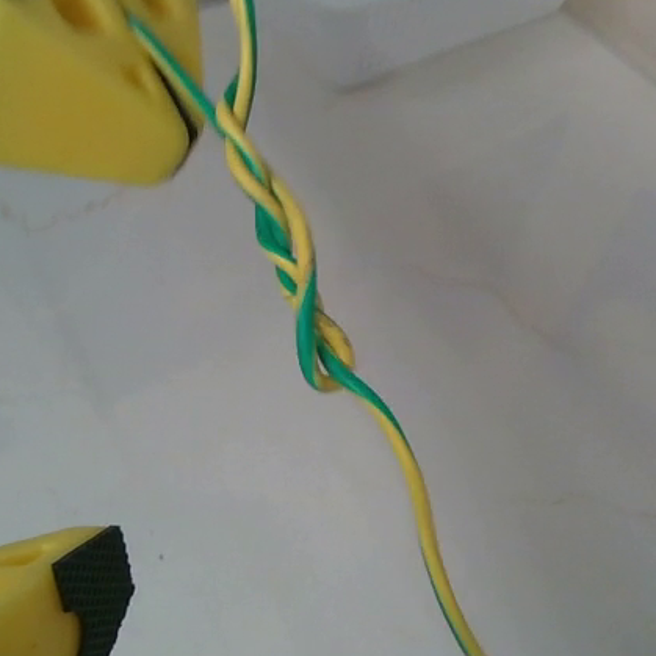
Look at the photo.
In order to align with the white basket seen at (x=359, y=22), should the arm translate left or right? Confirmed: left.
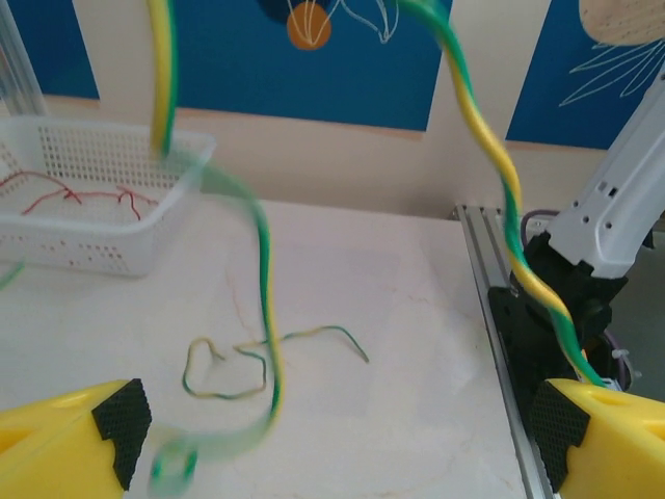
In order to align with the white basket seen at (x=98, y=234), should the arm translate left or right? Confirmed: left.
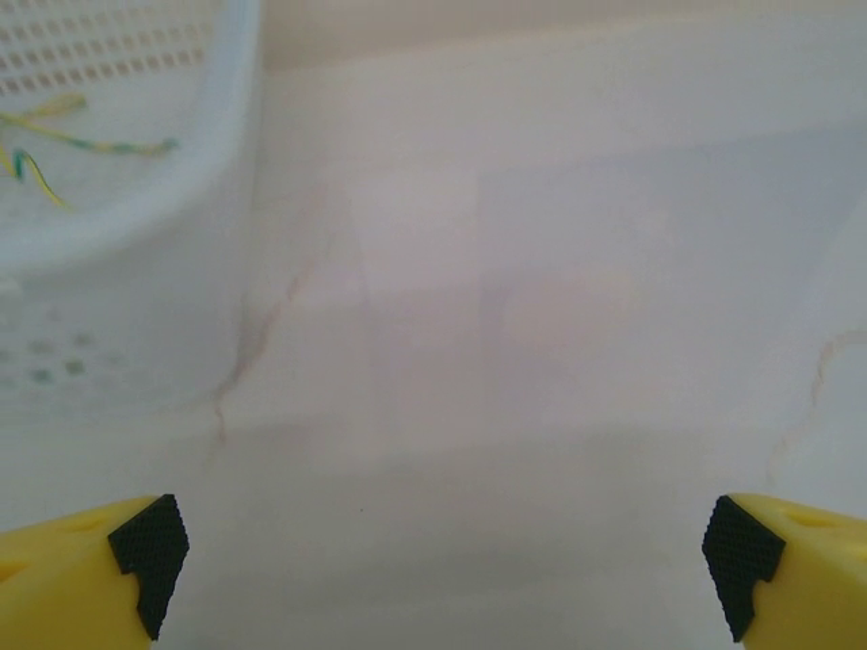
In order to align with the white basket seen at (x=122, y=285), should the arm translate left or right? Confirmed: left.
